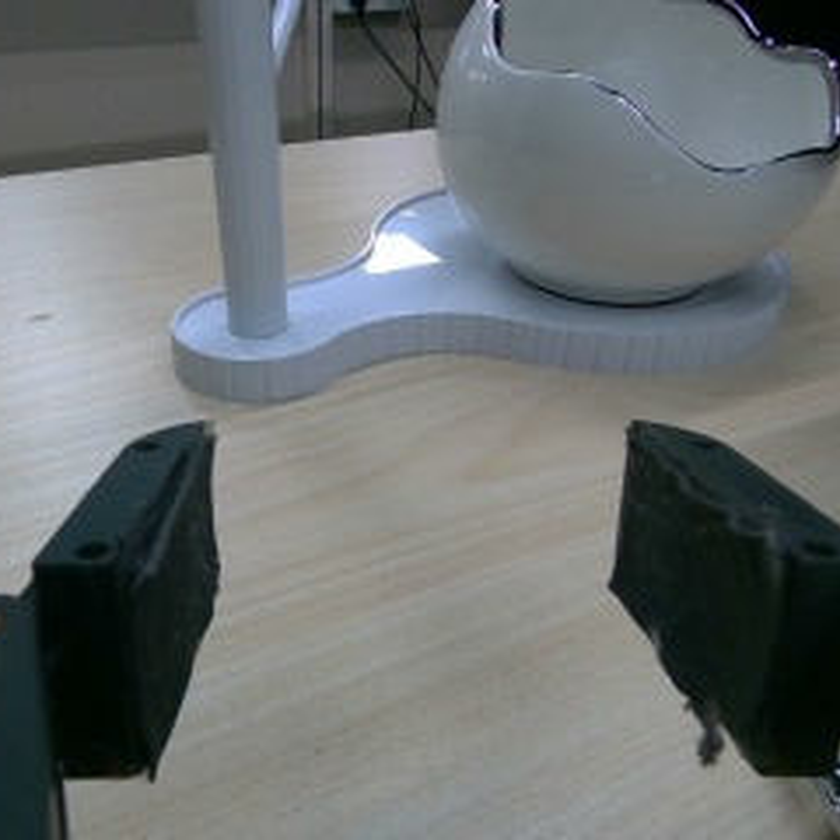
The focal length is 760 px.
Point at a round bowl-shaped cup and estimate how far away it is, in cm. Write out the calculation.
Location: (642, 131)
Endpoints: (439, 152), (838, 152)
Size in pixels = 838 - 439 = 399 px
True size ~ 12.0 cm
Depth = focal length * true size / size in pixels = 760 * 12.0 / 399 = 22.9 cm
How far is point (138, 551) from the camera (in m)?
0.074
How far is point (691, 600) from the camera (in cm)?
8.2
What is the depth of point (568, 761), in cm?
13.7
